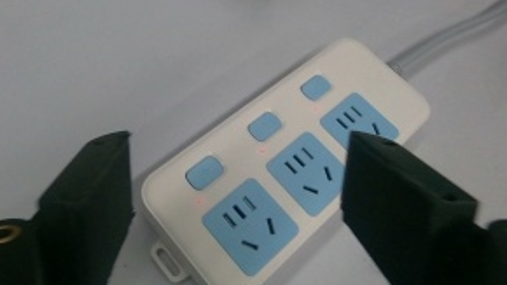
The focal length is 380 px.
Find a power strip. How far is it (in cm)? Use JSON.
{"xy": [287, 163], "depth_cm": 19.3}
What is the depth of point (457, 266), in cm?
7.1
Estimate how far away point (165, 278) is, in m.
0.19
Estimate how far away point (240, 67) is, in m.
0.25
